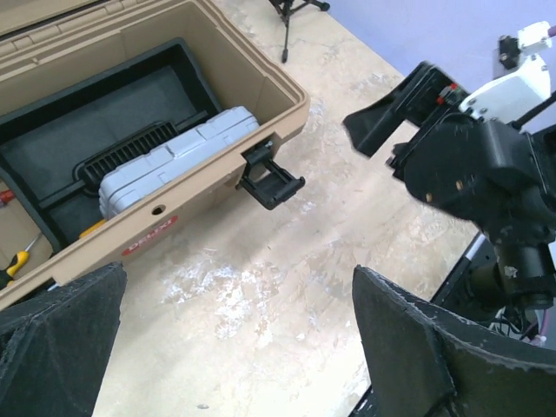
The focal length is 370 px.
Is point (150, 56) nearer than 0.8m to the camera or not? yes
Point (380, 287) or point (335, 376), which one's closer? Point (380, 287) is nearer.
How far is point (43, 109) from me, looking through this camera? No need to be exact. Looks like 0.41m.
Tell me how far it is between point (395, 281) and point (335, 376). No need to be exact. Around 0.17m, point to point.
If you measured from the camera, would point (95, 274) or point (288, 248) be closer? That's point (95, 274).
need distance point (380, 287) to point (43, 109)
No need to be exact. roughly 0.44m
